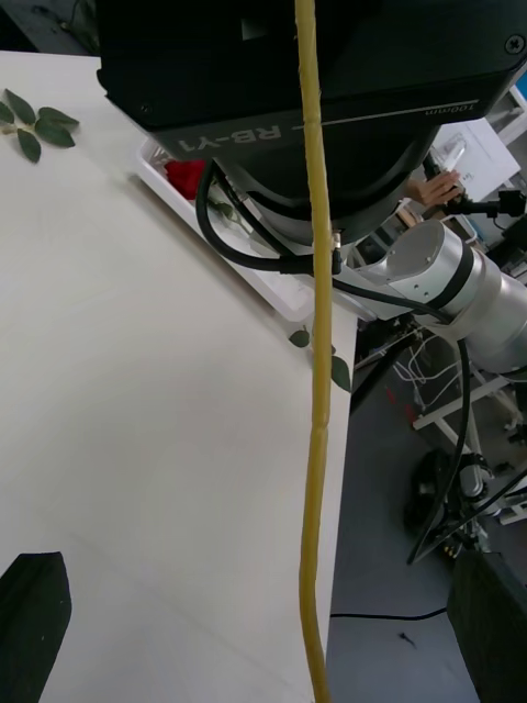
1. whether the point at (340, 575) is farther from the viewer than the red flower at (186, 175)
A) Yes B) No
A
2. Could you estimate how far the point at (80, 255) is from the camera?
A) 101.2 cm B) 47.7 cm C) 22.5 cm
B
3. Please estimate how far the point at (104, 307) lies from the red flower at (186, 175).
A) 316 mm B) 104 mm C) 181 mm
A
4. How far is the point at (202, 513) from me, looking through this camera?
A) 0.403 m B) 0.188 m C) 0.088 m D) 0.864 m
A
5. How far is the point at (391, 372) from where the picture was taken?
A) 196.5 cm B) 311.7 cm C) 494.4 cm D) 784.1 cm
B
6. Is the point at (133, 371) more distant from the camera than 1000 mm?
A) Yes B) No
B
